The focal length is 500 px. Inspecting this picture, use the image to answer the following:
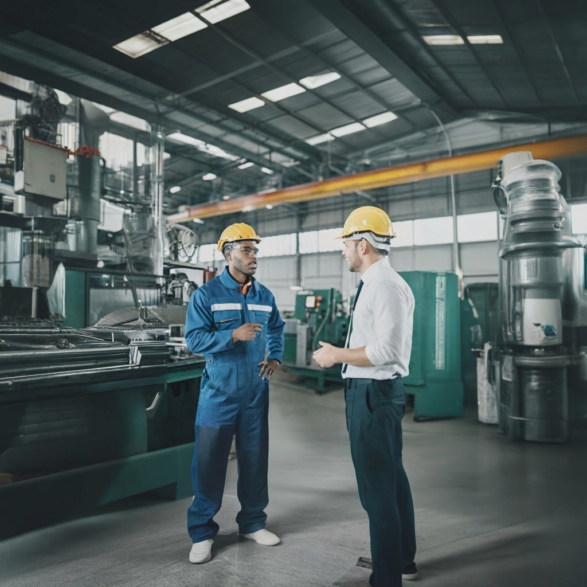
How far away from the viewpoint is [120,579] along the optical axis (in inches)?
90.4

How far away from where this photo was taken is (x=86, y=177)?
7.74 metres

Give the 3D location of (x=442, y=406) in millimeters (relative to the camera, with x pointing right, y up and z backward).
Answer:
(1895, -1437, -6289)

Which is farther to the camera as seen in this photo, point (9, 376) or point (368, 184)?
point (368, 184)

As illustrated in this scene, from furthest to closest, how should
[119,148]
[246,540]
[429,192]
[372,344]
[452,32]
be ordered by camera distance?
[429,192] → [119,148] → [452,32] → [246,540] → [372,344]

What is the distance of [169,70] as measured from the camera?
784 centimetres

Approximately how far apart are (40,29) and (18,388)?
5928 millimetres

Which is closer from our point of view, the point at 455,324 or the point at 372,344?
the point at 372,344

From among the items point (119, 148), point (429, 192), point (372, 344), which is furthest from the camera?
point (429, 192)

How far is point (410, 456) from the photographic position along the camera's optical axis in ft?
15.2

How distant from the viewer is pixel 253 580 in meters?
2.29

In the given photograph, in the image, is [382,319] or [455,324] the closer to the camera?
[382,319]

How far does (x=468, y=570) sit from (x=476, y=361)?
5129 mm

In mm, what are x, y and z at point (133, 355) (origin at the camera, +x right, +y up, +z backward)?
(-928, -357, -2871)

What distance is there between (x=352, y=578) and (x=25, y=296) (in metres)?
3.25

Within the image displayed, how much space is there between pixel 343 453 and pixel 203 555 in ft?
8.17

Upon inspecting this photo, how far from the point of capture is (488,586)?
2275mm

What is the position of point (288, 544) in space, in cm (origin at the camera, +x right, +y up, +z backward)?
(-3, -136, -267)

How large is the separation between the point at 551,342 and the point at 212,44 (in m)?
5.94

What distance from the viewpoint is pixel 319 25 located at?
6.71 m

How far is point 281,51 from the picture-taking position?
746 cm

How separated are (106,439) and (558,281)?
4486mm

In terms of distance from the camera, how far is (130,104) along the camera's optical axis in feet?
27.5
